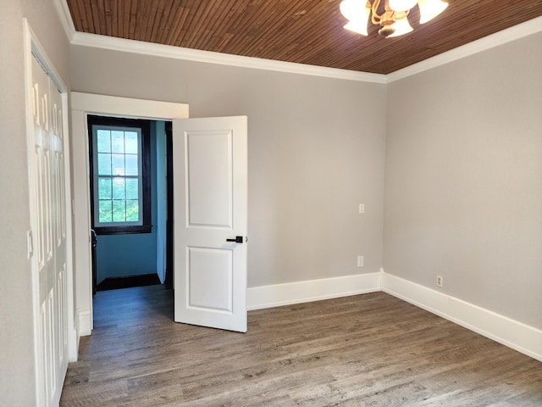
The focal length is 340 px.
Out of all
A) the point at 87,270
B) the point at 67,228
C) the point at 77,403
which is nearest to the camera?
the point at 77,403

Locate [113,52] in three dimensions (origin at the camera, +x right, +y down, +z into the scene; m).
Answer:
(-1.46, -1.40, 3.15)

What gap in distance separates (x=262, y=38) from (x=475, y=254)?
9.37ft

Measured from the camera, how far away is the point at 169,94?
3.38 metres

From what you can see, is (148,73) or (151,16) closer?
(151,16)

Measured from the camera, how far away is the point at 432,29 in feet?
9.37

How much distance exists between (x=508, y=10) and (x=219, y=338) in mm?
3542

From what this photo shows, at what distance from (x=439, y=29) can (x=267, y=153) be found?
1945mm

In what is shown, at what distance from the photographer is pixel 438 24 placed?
9.07 feet

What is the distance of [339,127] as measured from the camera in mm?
4094

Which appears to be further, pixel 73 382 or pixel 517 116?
pixel 517 116

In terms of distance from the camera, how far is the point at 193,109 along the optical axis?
348 cm

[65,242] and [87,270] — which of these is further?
[87,270]

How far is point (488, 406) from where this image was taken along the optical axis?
86.9 inches

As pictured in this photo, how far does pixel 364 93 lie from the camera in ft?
13.8

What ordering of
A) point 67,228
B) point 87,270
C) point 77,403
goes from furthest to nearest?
point 87,270
point 67,228
point 77,403

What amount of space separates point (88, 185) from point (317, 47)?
8.20 ft

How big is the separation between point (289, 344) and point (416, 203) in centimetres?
215

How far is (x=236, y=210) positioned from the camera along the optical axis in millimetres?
3219

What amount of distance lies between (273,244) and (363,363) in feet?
5.18

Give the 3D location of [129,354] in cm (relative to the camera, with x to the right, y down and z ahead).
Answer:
(-116, 124, 281)

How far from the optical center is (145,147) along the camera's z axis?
5766mm

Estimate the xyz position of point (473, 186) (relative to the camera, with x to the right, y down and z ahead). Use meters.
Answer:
(1.94, -0.17, 3.26)
